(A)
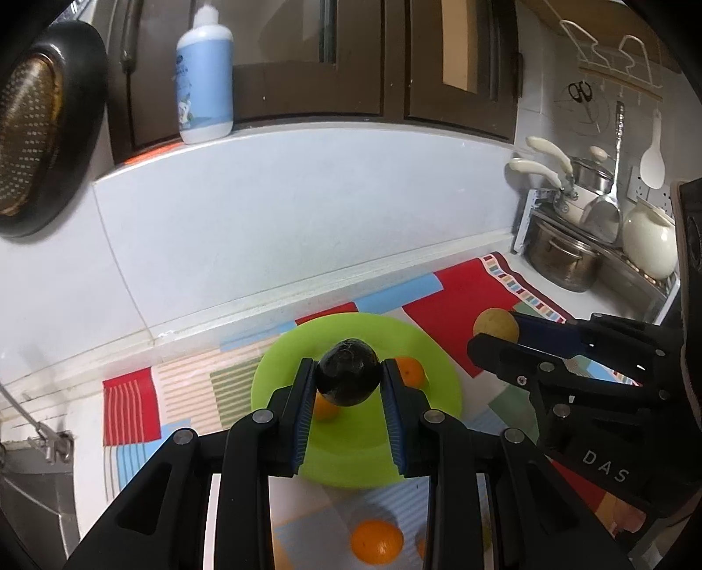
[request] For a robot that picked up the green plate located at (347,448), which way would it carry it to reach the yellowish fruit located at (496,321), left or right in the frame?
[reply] right
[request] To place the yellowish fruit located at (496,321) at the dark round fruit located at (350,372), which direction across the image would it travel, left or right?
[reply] left
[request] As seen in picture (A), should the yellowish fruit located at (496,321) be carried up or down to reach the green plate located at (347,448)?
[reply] down
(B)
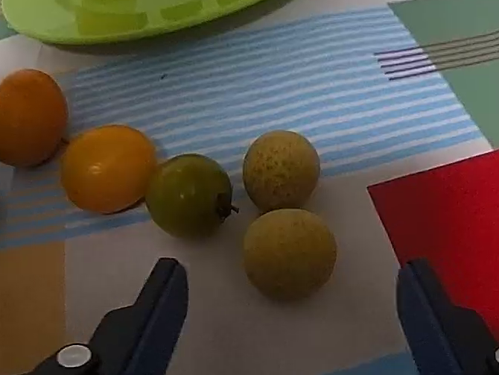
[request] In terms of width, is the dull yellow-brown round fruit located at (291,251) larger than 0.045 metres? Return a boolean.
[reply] false
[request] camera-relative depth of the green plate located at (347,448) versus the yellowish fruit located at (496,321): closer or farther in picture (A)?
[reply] farther
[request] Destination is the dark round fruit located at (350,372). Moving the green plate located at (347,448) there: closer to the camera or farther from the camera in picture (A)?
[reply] closer
